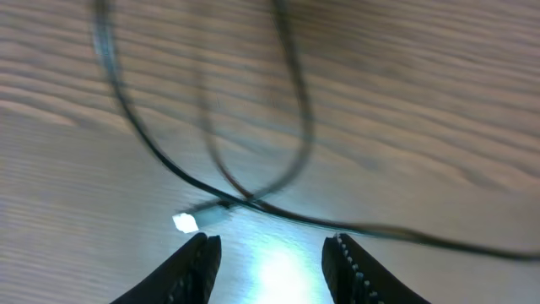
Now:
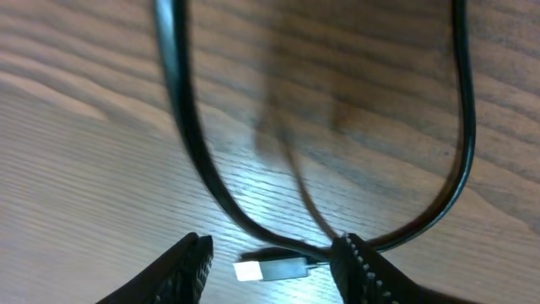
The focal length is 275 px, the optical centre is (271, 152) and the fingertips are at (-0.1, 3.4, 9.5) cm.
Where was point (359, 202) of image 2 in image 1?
[251, 161]
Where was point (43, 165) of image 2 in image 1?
[26, 165]
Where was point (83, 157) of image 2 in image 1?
[58, 155]
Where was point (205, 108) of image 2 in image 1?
[142, 109]
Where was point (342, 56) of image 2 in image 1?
[232, 70]
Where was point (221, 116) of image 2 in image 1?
[155, 113]
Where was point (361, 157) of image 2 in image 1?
[249, 131]
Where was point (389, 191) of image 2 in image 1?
[269, 151]
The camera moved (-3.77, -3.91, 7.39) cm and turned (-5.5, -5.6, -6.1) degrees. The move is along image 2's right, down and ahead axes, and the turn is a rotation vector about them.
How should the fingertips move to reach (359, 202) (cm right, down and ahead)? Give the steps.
In image 1: (251, 161)
Lens distortion: small
Without the rotation = (251, 161) rotated by (5.5, 5.6, 6.1) degrees = (278, 134)
Shift in x = 278 - 359 = -81 px
Pixels from centre = 278 - 271 = 7 px
Depth = (focal length * move right - pixels from centre * move ahead) / shift = (275 * (-3.77) - 7 * 7.39) / (-81) = (-1036.75 - 51.73) / (-81) = -1088.48 / (-81) = 13.4 cm
Right of the camera = (x - centre x) * depth / focal length = (359 - 271) * 13.4 / 275 = 4.3 cm
Down from the camera = (y - centre y) * depth / focal length = (202 - 152) * 13.4 / 275 = 2.4 cm
From the fingertips = (right, down, depth) - fingertips = (4.3, 2.4, 13.4) - (-0.1, 3.4, 9.5) = (4.4, -1.0, 3.9) cm
Would closing now pinch that exact spot? no
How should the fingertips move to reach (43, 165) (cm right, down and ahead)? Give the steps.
In image 1: (26, 165)
Lens distortion: small
Without the rotation = (26, 165) rotated by (5.5, 5.6, 6.1) degrees = (71, 116)
Shift in y = 116 - 165 = -49 px
Pixels from centre = 116 - 152 = -36 px
Depth = (focal length * move down - pixels from centre * move ahead) / shift = (275 * (-3.91) - (-36) * 7.39) / (-49) = (-1075.25 - (-266.04)) / (-49) = -809.21 / (-49) = 16.5 cm
Right of the camera ≈ -13.9 cm
Down from the camera ≈ 0.8 cm
From the fingertips = (right, down, depth) - fingertips = (-13.9, 0.8, 16.5) - (-0.1, 3.4, 9.5) = (-13.8, -2.6, 7.0) cm
Would closing now pinch that exact spot? no
